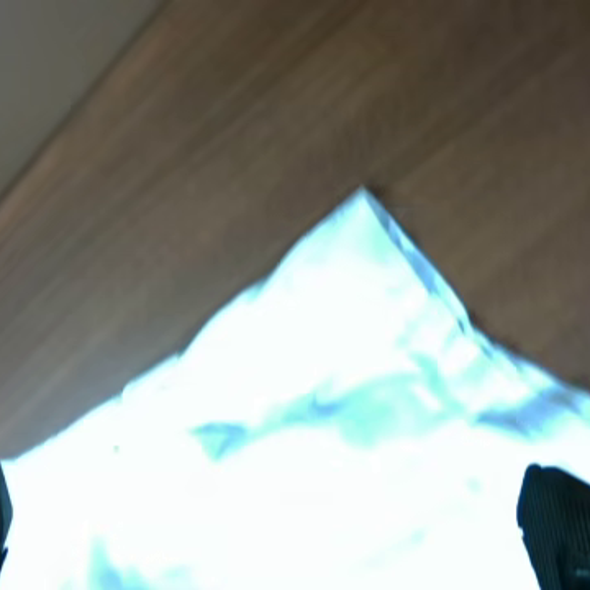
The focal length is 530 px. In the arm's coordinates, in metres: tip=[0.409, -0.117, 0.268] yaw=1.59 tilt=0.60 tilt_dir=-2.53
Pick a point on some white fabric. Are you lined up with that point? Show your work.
White fabric: at (304, 461)
Where the gripper would land if lowered vertically: (424, 369)
Offset right in the picture ≈ -0.085 m
Offset up in the picture ≈ -0.069 m
Picture right, in the arm's axes = (cos(yaw), sin(yaw)) = (cos(1.59), sin(1.59)) = (-0.019, 1.000)
Picture up, in the arm's axes = (-sin(yaw), cos(yaw)) = (-1.000, -0.019)
Move = offset right × picture right + offset up × picture up = -0.085 × (-0.019, 1.000) + (-0.069) × (-1.000, -0.019) = (0.071, -0.084) m
Target = tip + move = (0.409, -0.117) + (0.071, -0.084) = (0.480, -0.201) m
Length of the move = √(0.071² + (-0.084)²) = 0.110 m
Lined up (within 0.02 m)? 0.110 ≥ 0.02, so no
